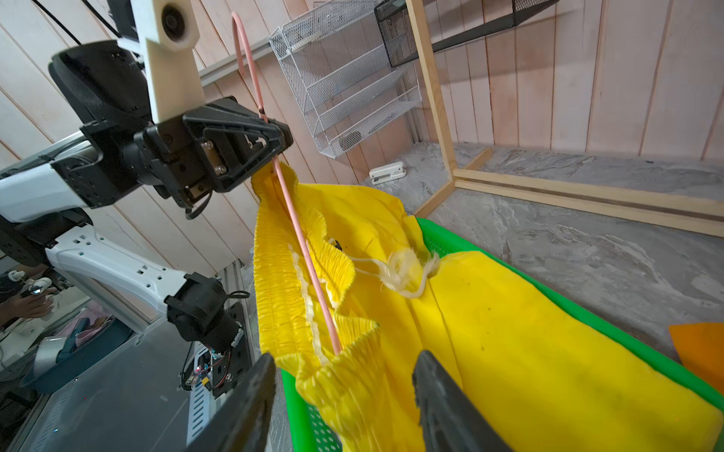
Does the left side of the frame lie nearer to the bright yellow drawstring shorts located at (559, 388) than the right side does?
=> no
Panning which way, left or right, would be sensible if you want the bright yellow drawstring shorts located at (559, 388) centred in the shot?
=> right
